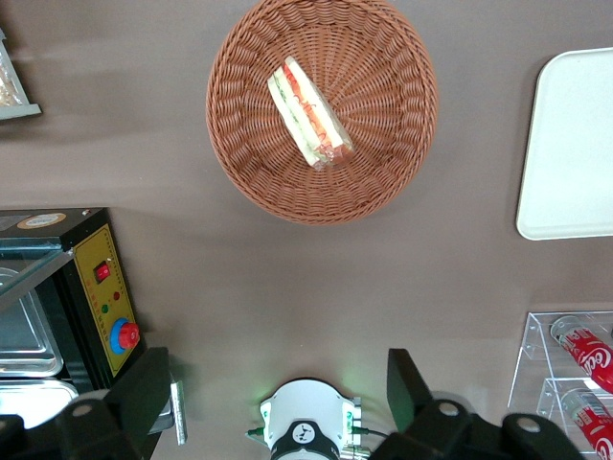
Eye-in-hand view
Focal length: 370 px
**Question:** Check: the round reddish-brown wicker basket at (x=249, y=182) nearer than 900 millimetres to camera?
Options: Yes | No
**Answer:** Yes

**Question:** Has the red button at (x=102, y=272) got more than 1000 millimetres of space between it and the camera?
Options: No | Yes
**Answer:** No

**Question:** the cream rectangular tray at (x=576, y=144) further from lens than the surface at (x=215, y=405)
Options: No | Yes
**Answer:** No

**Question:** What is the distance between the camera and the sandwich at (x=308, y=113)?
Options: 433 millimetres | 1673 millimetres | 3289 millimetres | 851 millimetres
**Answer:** 433 millimetres

